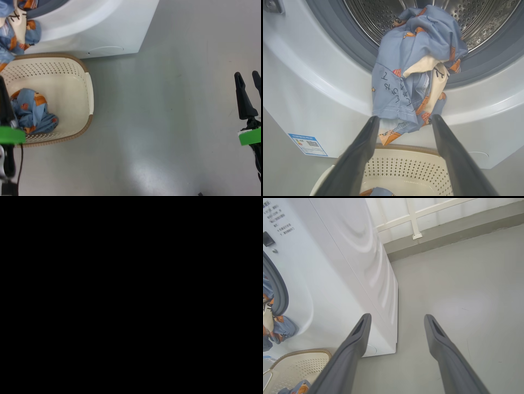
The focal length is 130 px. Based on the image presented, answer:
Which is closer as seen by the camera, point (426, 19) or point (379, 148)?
point (426, 19)

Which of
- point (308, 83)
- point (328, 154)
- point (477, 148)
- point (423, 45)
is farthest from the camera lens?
point (328, 154)

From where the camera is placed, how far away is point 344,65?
8.22 inches

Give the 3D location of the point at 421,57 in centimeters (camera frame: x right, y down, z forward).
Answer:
(3.6, -5.2, 16.8)

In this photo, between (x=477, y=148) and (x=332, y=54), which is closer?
(x=332, y=54)

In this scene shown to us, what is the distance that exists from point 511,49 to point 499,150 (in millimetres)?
253

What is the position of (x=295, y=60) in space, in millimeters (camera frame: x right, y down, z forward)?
(-143, -55, 207)

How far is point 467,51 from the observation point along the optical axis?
0.20 m

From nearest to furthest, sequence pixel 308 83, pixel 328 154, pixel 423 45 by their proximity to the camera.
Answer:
pixel 423 45
pixel 308 83
pixel 328 154

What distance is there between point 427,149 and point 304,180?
0.34 metres

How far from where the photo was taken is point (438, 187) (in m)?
0.32

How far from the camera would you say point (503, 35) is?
6.62 inches

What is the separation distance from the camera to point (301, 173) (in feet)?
1.28

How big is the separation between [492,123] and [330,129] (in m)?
0.33

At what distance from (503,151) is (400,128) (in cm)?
29.4

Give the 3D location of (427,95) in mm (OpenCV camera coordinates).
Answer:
(50, -4, 189)

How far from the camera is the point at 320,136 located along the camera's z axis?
33.4cm

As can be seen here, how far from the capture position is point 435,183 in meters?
0.33

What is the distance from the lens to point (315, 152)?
0.40 m

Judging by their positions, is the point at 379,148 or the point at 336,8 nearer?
the point at 336,8

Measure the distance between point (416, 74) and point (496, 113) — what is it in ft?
0.55

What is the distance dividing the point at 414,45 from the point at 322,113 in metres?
0.21

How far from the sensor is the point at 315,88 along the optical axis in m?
0.23
